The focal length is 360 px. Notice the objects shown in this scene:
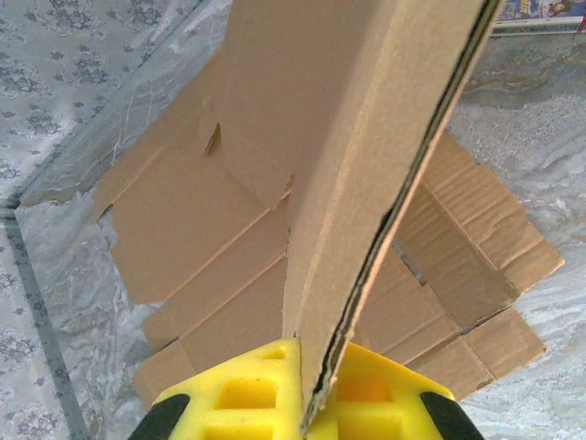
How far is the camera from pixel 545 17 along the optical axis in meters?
0.294

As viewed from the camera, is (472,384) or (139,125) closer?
(472,384)

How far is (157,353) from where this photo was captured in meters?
0.445

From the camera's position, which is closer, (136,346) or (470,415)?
(470,415)

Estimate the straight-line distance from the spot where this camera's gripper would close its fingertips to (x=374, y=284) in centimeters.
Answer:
27.1

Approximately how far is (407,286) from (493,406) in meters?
0.121

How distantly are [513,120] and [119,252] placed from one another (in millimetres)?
489

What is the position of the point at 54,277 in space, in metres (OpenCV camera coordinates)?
(-0.372, 0.087, 0.545)

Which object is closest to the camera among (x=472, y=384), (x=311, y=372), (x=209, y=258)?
(x=311, y=372)

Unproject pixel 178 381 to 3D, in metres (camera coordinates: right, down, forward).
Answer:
(-0.145, 0.195, 0.432)

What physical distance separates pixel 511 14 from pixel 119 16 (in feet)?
1.455

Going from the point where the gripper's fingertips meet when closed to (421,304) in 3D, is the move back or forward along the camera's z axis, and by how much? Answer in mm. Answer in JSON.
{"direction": "forward", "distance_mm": 238}

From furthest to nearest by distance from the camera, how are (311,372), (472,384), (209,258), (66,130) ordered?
(66,130) → (209,258) → (472,384) → (311,372)

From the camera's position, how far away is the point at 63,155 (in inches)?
22.18

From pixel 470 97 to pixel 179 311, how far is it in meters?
0.397

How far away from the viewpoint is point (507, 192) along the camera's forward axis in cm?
31.0

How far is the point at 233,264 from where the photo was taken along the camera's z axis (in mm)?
418

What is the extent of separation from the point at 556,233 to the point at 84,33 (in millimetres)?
564

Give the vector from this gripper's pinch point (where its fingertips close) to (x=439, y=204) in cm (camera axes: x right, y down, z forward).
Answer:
(12.6, -4.9, 22.8)

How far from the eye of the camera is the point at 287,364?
0.073m

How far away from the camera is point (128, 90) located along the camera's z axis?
51.3cm

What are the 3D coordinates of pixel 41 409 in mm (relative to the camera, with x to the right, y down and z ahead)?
(-366, 269, 508)

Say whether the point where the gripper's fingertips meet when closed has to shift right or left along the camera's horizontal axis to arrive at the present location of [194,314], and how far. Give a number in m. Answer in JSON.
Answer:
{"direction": "left", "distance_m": 0.126}

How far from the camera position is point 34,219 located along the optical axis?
0.575 m

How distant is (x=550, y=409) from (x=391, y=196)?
0.341 m

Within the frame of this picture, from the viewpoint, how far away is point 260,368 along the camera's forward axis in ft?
0.235

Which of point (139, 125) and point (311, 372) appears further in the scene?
point (139, 125)
